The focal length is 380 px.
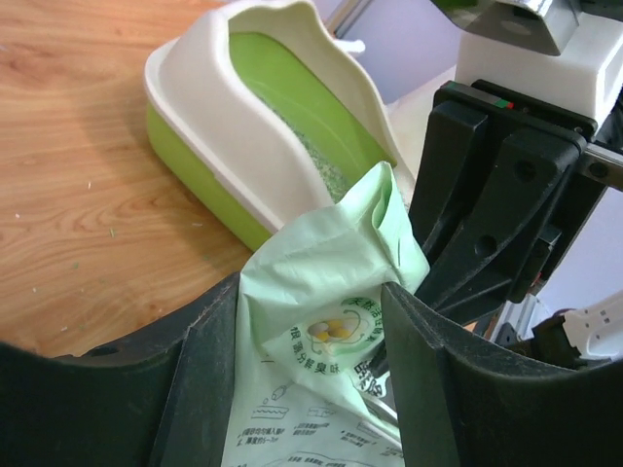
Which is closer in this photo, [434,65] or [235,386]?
[235,386]

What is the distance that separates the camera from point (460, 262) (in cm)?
15.6

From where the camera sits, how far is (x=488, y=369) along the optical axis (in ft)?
0.205

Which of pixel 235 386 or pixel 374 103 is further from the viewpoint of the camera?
pixel 374 103

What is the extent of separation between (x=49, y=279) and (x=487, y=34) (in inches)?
13.05

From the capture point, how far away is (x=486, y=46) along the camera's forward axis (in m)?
0.148

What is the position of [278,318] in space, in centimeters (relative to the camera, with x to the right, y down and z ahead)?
(-1.4, 2.9, 13.7)

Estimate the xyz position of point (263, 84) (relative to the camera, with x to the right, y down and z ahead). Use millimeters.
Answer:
(-80, -225, 558)

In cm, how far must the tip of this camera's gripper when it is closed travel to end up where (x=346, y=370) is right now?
4.0

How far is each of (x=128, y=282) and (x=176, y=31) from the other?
0.393 m

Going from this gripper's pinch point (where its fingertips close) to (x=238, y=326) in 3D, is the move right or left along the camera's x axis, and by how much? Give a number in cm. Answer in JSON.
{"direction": "left", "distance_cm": 2.6}

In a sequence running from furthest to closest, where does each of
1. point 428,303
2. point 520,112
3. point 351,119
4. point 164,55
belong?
point 351,119 > point 164,55 > point 428,303 > point 520,112

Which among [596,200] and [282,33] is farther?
[282,33]

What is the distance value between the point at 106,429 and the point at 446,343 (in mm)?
66

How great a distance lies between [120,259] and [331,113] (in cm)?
36.4

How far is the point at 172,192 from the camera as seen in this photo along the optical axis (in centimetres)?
40.3

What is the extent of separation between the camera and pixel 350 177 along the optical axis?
0.596m

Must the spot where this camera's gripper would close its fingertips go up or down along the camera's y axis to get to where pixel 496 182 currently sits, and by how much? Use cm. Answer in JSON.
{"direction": "up", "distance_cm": 3.9}

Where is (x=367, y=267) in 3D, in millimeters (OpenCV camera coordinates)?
(18, 11, 141)

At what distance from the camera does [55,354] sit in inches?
10.76

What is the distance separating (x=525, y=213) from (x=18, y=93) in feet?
1.415

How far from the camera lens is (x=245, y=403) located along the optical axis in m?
0.146

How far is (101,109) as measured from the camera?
0.397 metres

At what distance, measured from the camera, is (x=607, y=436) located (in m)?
0.038

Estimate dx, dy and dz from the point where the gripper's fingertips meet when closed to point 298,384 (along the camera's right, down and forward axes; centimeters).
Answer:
(-0.7, 4.0, 0.1)

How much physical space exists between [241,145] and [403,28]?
0.694m

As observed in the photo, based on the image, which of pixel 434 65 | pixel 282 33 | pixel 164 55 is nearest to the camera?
pixel 164 55
